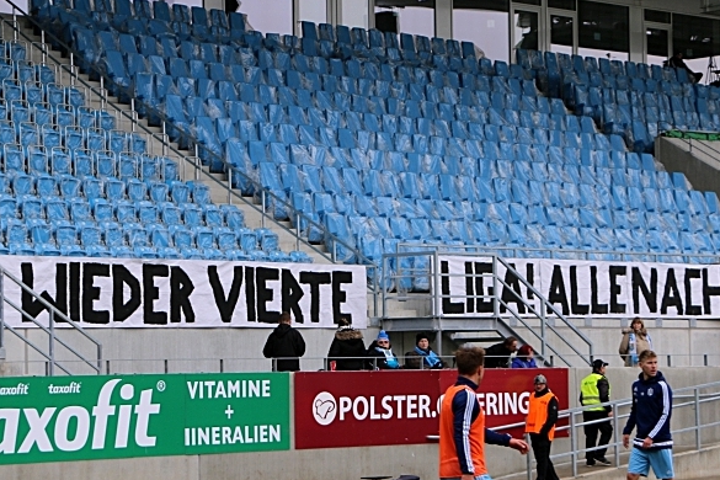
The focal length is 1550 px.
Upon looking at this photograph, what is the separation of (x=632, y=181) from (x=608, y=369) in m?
9.38

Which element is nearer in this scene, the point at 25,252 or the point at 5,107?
the point at 25,252

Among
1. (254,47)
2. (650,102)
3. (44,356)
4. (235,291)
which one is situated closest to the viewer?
(44,356)

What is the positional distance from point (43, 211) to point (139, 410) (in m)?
4.69

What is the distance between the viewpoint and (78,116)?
87.2ft

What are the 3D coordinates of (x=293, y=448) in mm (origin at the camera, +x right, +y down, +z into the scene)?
(-888, 2786, 20655)

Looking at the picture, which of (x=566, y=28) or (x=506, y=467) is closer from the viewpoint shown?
(x=506, y=467)

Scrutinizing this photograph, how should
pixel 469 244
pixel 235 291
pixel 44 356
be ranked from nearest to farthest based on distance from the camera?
pixel 44 356
pixel 235 291
pixel 469 244

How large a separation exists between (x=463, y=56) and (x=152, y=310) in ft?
57.5

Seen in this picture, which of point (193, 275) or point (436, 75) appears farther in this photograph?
point (436, 75)

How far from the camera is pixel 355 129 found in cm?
3064

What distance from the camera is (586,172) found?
32869 mm

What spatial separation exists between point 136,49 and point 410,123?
5.80m

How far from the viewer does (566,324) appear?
25646 mm

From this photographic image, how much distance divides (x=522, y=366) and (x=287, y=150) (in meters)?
7.22

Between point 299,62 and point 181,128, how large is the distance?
18.8 feet

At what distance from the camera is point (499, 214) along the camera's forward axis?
29.3 m

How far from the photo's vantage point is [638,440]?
623 inches

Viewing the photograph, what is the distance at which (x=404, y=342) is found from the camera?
24.8m

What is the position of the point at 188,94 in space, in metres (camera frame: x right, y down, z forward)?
(-3.25, -2.77, 29.42)

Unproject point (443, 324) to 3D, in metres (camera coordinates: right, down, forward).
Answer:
(1.31, 1.32, 24.19)

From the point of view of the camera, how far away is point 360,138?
3018 centimetres

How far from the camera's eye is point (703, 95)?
40496mm
